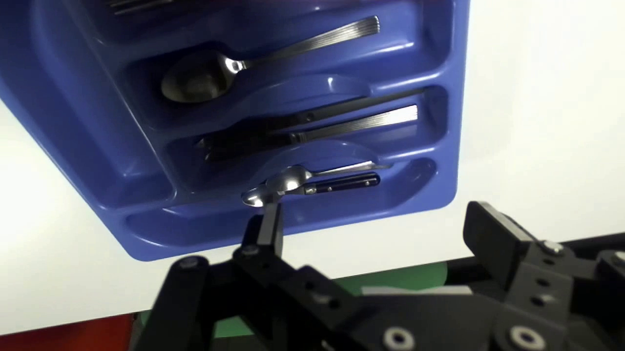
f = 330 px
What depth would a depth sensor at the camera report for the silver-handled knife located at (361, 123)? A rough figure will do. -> approximately 32 cm
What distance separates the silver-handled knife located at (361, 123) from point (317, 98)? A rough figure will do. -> approximately 5 cm
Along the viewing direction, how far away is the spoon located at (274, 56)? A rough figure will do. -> approximately 28 cm
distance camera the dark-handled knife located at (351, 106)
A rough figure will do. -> approximately 30 cm
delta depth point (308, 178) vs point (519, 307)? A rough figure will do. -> approximately 27 cm
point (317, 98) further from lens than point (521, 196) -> no
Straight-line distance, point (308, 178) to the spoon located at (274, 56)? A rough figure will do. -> approximately 13 cm
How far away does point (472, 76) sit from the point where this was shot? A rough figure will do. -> approximately 30 cm
